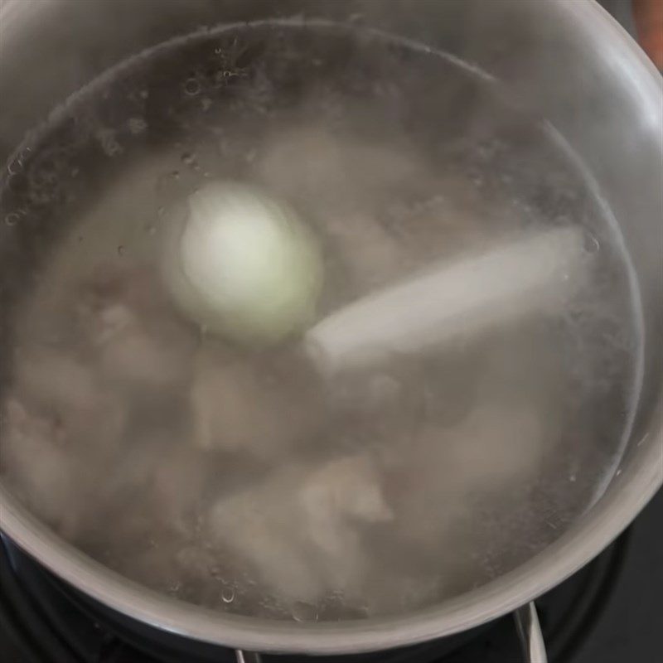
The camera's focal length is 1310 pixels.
[INFO] estimated depth of the white daikon stick located at x=452, y=302 (cm): 59.5
[INFO] the surface at x=422, y=126 distance from lens (cm): 65.2
[INFO] depth to the chunk of meat located at x=306, y=527 (cm): 54.6
[INFO] Euclidean distance the chunk of meat located at x=306, y=527 to the white daikon stick located at x=452, y=302 (cm): 12.6
[INFO] the peeled onion located at x=243, y=265 to the surface at x=422, y=126 straight line (cm): 13.3
[INFO] distance from the surface at x=476, y=316 to the surface at x=223, y=268 (cm): 11.7
